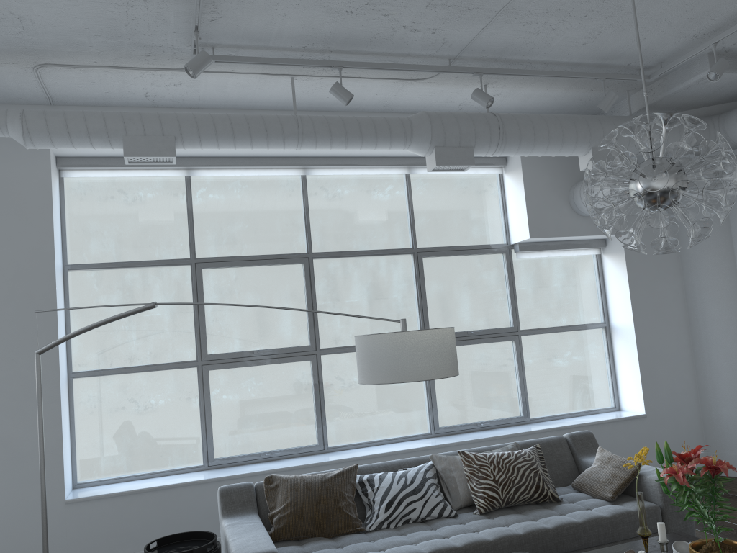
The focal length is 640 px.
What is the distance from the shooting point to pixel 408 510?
3571 mm

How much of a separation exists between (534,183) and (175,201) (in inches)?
636

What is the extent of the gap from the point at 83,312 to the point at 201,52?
1411 cm

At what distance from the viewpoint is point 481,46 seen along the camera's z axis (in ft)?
13.3

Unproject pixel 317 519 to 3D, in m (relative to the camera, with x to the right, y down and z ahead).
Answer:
(-0.28, 1.32, 3.47)

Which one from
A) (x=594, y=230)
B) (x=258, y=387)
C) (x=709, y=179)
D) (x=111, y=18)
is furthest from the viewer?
(x=258, y=387)

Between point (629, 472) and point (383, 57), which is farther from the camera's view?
point (383, 57)

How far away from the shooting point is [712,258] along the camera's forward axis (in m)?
5.60

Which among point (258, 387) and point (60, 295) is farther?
point (258, 387)

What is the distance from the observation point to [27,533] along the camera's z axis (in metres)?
4.03

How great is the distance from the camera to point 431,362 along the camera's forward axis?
2537 millimetres

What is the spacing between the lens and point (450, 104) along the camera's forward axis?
504 centimetres

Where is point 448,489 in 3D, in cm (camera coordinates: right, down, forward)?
(48, 128, 381)

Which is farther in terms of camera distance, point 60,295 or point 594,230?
point 594,230

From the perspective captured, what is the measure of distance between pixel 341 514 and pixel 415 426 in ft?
65.8

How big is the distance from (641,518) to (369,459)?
2311 mm

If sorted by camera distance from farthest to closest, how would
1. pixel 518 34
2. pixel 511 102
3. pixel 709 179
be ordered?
pixel 511 102 → pixel 518 34 → pixel 709 179

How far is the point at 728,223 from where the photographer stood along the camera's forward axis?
561 centimetres

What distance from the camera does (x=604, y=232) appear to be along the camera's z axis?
2555mm

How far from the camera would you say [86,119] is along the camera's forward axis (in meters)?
3.76

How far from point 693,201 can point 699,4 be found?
2.17 meters

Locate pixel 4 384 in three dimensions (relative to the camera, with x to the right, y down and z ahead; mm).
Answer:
(-2331, 689, 4090)

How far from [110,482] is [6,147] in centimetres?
240
